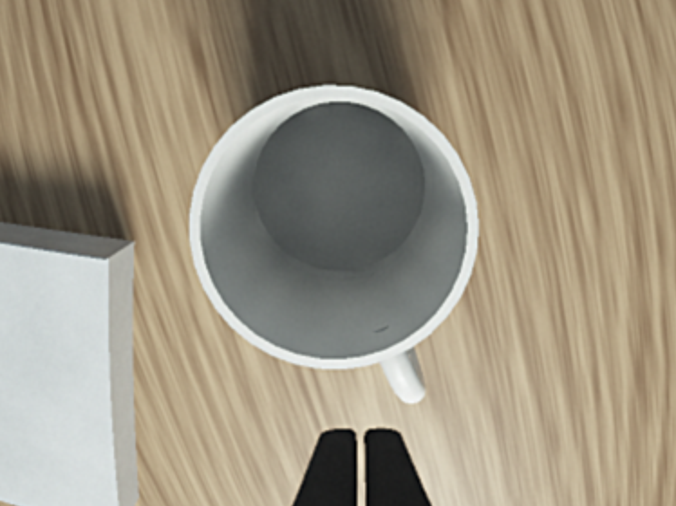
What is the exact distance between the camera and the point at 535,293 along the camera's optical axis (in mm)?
280

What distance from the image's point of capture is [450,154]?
163 mm

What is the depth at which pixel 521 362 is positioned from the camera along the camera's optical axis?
0.289 meters

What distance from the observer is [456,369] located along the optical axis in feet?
0.953

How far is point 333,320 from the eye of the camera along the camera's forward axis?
21.1 cm

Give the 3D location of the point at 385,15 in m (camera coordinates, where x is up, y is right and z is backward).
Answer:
(0.105, 0.021, -0.251)

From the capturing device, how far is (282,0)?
250 mm

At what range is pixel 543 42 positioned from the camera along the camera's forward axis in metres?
0.251

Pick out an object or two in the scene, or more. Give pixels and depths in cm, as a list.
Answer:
- mug (335, 230): 27.0 cm

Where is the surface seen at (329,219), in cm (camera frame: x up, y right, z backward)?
(1.5, -0.4, -26.9)

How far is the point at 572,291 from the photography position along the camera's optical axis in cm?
28.0
